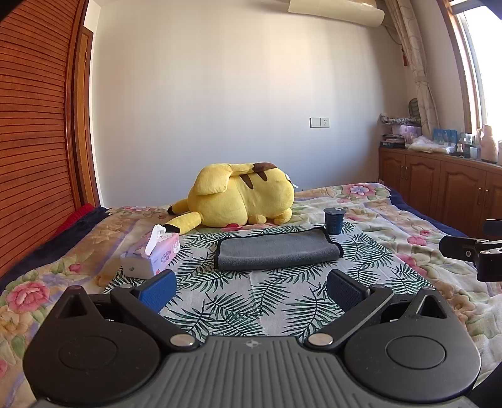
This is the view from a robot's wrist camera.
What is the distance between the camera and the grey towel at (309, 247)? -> 0.549 m
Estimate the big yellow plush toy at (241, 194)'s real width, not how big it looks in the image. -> 0.210 m
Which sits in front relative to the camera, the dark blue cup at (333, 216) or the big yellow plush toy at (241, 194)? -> The dark blue cup
